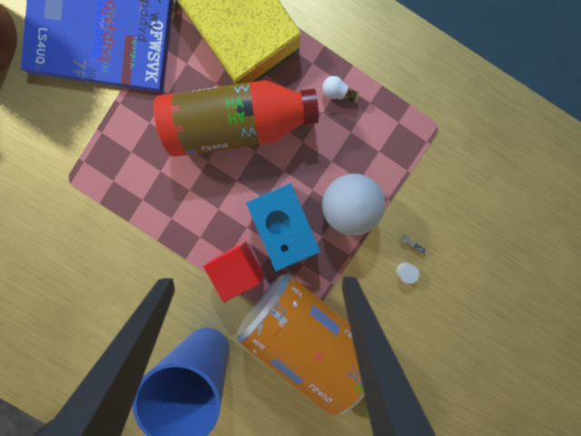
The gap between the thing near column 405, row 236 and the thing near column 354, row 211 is 4.0 centimetres.
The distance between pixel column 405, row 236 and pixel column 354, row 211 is 8.3 centimetres.
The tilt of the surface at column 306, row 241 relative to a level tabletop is 0 deg.
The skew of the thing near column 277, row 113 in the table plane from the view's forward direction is 87 deg.
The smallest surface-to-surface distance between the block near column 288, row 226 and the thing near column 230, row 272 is 1.8 centimetres.
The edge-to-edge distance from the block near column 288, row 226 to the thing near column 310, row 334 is 0.7 centimetres.
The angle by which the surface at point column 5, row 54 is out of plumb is 0 deg.
